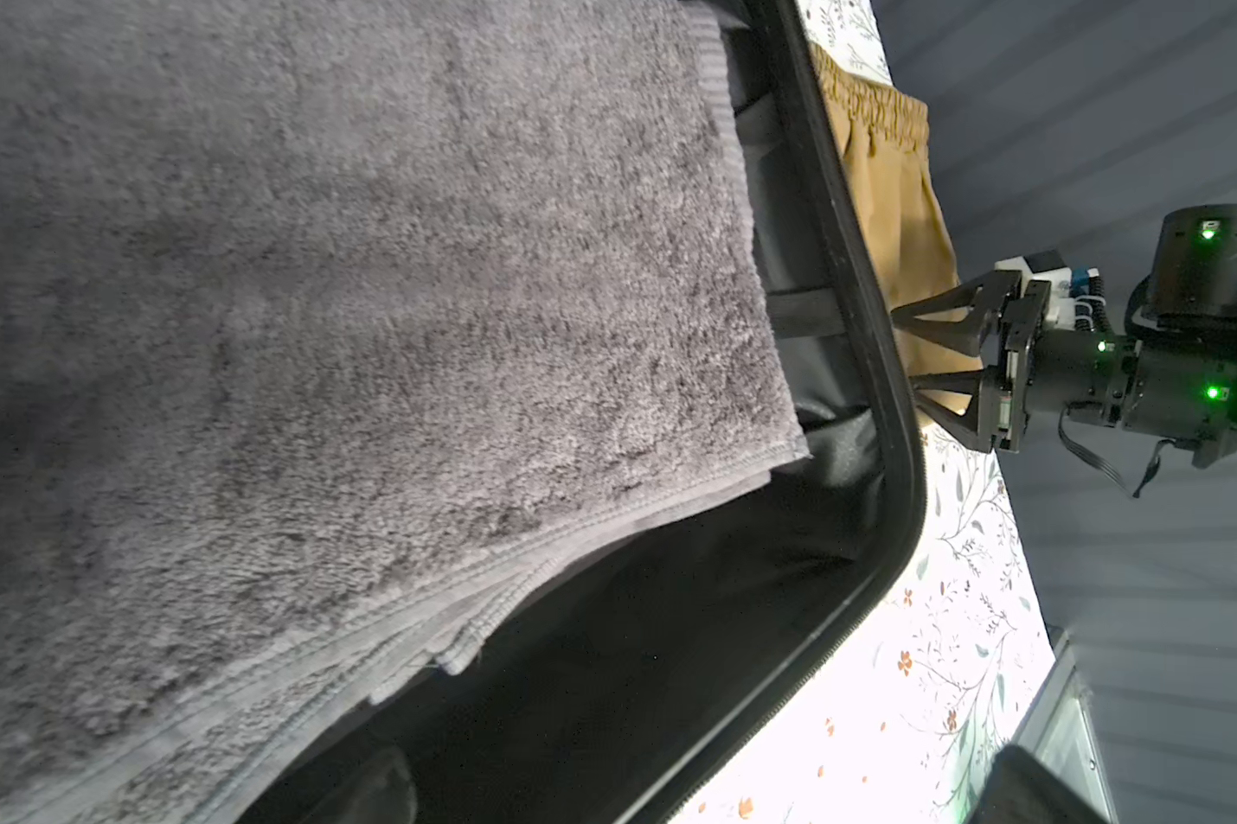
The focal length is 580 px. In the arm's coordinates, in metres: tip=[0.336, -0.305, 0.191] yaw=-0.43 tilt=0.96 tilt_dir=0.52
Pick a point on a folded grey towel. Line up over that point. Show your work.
Folded grey towel: pixel (315, 289)
Where the gripper would land: (414, 696)
Gap right in the image ≈ -0.053 m
Gap up in the image ≈ 0.112 m
Image right, in the arm's axes = (cos(yaw), sin(yaw)) = (cos(-0.43), sin(-0.43)) = (0.909, -0.417)
Image up, in the arm's axes = (-sin(yaw), cos(yaw)) = (0.417, 0.909)
Move = gap right * image right + gap up * image up = -0.053 * (0.909, -0.417) + 0.112 * (0.417, 0.909) = (-0.001, 0.124) m
Target = tip + move = (0.336, -0.305) + (-0.001, 0.124) = (0.335, -0.181) m
Length of the move = sqrt((-0.001)^2 + 0.124^2) = 0.124 m
Lined up to begin with (within 0.02 m)? 0.124 >= 0.02, so no
